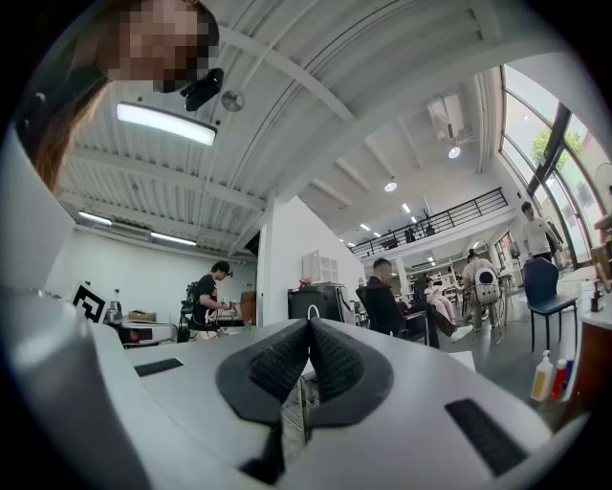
Q1. What is the depth value of the point at column 225, row 284? Answer in feet.
A1. 12.4 feet

Q2. Between the point at column 180, row 259 and the point at column 275, row 122, what's closest to the camera?
A2. the point at column 275, row 122

Q3. Need to know how much deeper the point at column 229, row 155 is than the point at column 358, row 126. Answer in feet.
A3. 1.5 feet

Q4. How much distance separates the camera from the point at column 421, row 217? Answer in feet.
A4. 18.7 feet

